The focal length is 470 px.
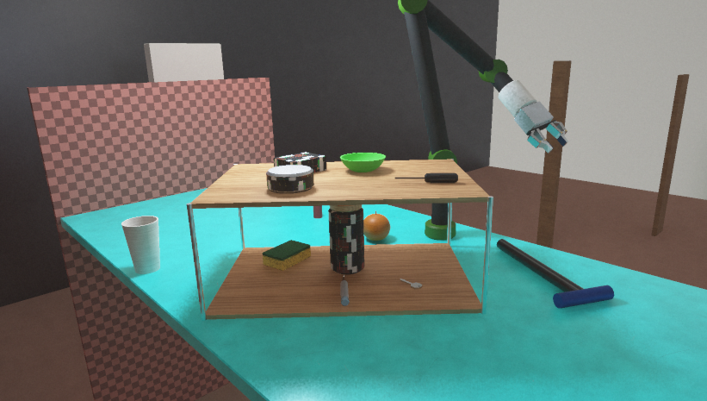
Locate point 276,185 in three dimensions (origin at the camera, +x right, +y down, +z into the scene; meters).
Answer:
(-0.134, -0.025, 0.819)

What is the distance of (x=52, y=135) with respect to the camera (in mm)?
1378

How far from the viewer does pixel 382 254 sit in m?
1.076

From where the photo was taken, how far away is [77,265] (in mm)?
1492

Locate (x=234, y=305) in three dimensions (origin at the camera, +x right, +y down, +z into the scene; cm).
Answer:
(-21.9, 19.4, 86.5)

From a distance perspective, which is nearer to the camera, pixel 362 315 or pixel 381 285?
pixel 362 315

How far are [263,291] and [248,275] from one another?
8.5cm

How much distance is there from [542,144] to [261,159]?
3.660ft

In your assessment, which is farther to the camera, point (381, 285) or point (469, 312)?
point (381, 285)

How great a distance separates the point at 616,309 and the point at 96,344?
61.12 inches

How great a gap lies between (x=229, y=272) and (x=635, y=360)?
29.71 inches

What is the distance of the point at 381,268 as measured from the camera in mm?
1004

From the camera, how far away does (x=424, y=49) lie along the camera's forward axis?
106.3 cm

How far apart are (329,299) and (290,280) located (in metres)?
0.119

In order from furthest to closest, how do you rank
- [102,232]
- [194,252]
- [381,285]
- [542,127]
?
1. [102,232]
2. [542,127]
3. [381,285]
4. [194,252]

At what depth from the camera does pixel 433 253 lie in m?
1.074

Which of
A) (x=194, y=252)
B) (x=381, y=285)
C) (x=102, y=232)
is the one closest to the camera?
(x=194, y=252)

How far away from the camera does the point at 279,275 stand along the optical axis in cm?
98.4

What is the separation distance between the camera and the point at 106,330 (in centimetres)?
159.1

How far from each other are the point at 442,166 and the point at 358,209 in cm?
21.2

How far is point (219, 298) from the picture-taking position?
0.892 metres

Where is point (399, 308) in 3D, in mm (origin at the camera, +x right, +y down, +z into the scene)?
(82, 193, 840)
